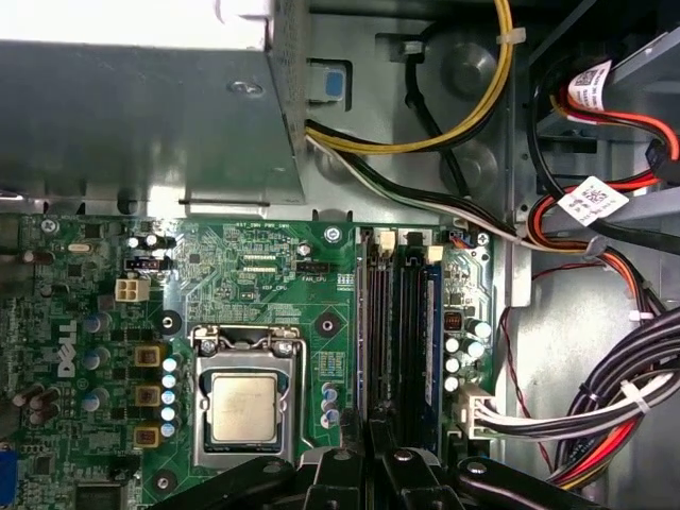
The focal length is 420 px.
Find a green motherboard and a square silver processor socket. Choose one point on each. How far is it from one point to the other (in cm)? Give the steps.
Green motherboard: at (175, 350), depth ≈ 19.6 cm
Square silver processor socket: at (244, 398), depth ≈ 19.2 cm
Difference in the image plane ≈ 3.9 cm
Depth difference = 19.6 - 19.2 = 0.4 cm
Total distance = √(difference in the image plane² + depth difference²) = √(3.9² + 0.4²) = 3.9 cm
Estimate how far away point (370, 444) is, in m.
0.126
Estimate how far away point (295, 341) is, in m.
0.197
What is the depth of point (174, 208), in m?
0.203
